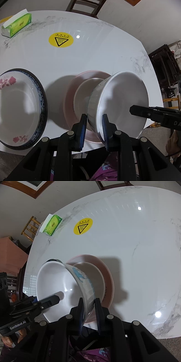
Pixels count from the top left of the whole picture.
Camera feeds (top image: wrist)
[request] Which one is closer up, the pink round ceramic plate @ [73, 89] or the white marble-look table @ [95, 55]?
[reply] The pink round ceramic plate, it seems.
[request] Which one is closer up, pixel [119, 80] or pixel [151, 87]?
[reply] Pixel [119, 80], it seems.
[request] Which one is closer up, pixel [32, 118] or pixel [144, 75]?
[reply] Pixel [32, 118], it seems.
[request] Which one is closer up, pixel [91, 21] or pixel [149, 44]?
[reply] Pixel [91, 21], it seems.
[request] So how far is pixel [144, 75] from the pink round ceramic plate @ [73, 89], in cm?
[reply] Best guess: 47.1 centimetres.
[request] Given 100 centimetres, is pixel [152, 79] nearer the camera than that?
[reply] yep
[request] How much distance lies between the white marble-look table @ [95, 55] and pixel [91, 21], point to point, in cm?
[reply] Best guess: 31.1 centimetres.
